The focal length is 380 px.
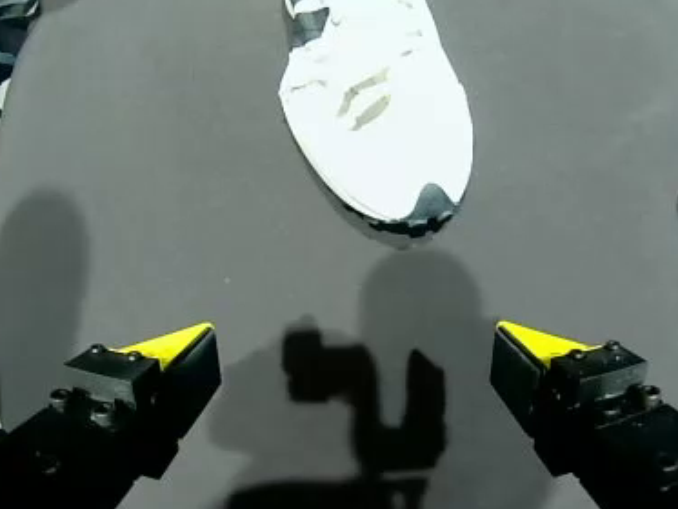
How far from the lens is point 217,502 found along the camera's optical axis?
203 mm

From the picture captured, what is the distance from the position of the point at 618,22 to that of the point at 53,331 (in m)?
0.59

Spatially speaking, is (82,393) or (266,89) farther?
(266,89)

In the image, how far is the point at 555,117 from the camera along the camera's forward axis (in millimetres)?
248

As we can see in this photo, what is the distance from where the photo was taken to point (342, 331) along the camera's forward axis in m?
0.23

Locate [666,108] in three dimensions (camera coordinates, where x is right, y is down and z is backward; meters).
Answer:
(0.309, -0.123, -0.245)

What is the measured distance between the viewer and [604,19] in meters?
0.27

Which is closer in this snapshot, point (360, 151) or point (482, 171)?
point (360, 151)

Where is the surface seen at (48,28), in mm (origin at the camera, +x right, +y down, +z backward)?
(-361, -252, -305)

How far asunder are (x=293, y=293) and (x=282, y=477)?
0.12 metres

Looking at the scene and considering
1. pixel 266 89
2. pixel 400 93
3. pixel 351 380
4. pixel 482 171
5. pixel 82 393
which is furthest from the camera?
pixel 266 89

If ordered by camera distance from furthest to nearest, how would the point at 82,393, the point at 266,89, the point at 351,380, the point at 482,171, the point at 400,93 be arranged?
1. the point at 266,89
2. the point at 482,171
3. the point at 351,380
4. the point at 400,93
5. the point at 82,393

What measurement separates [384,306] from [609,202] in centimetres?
18.3

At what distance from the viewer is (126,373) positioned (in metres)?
0.07

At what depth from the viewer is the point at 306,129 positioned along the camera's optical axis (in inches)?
8.77

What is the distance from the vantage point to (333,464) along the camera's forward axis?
20.7 centimetres

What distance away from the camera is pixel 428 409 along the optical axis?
0.695ft

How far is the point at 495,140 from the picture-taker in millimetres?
246

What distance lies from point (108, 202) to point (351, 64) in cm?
20.1

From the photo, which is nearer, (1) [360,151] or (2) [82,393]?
(2) [82,393]

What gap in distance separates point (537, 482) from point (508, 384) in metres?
0.17

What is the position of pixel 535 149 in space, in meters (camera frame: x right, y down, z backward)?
(0.141, -0.071, -0.243)

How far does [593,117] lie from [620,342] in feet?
0.58
